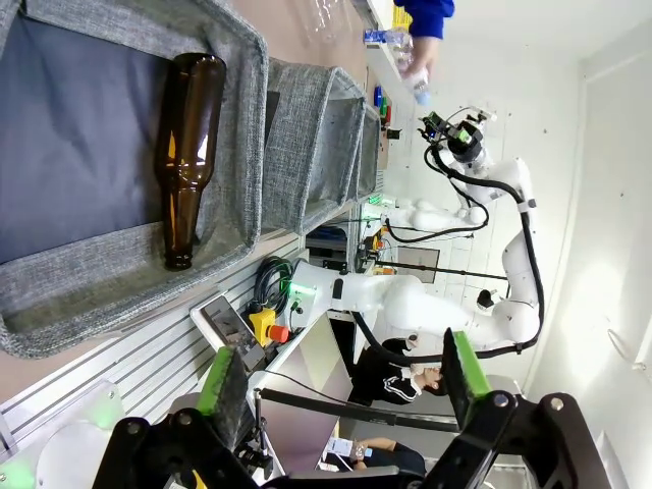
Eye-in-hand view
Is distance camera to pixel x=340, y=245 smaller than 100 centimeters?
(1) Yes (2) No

(2) No

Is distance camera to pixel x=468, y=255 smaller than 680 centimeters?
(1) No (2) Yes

(2) Yes

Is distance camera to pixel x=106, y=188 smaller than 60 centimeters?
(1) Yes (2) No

(1) Yes

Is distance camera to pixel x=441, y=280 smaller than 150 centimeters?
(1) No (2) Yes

(1) No

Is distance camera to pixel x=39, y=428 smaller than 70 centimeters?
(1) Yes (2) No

(1) Yes

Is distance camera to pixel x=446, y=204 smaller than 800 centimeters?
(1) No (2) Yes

(2) Yes

